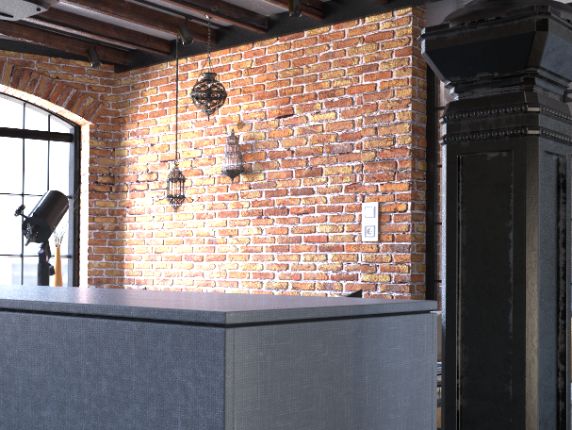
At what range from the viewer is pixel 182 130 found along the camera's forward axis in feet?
22.2

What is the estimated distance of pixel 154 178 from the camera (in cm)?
693

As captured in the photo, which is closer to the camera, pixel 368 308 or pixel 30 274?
pixel 368 308

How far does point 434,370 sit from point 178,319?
0.62m

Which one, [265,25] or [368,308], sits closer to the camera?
[368,308]

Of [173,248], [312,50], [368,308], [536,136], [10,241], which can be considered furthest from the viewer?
[10,241]

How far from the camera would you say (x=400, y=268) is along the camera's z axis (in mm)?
5409

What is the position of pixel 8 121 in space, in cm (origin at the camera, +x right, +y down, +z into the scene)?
(-1439, -485, 4292)

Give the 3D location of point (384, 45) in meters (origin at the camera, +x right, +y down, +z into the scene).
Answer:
(0.65, -1.11, 5.58)

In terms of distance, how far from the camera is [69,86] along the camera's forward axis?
7.07 meters

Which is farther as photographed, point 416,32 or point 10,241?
point 10,241

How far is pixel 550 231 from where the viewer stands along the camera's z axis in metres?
1.26

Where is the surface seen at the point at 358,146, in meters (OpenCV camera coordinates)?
(0.49, -0.46, 5.66)

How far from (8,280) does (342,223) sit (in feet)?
130

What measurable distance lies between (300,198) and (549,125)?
4723mm

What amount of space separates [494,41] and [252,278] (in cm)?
506

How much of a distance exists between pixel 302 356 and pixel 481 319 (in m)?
0.28

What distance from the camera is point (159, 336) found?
4.11 feet

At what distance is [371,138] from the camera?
560cm

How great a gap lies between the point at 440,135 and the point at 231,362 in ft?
14.8

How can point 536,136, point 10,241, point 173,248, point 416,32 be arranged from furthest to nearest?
point 10,241
point 173,248
point 416,32
point 536,136

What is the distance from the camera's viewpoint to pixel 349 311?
1.41 meters

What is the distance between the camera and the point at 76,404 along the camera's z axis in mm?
1374
